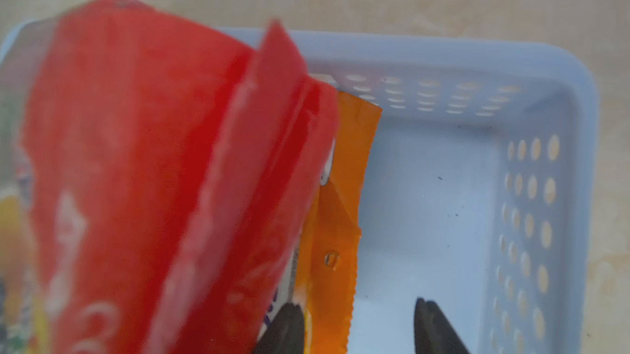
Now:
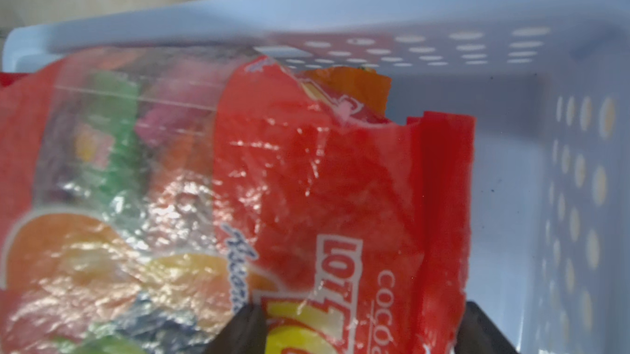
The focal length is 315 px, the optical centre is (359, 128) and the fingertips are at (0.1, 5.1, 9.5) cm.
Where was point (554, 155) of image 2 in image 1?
[506, 183]
